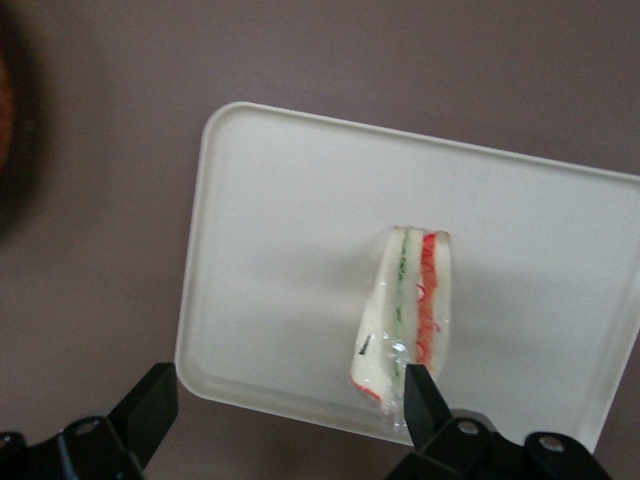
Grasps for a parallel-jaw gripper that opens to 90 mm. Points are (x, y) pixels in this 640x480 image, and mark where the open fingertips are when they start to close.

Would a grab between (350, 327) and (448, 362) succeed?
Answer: Yes

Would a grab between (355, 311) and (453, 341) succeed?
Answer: Yes

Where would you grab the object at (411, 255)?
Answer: [[349, 310], [459, 339]]

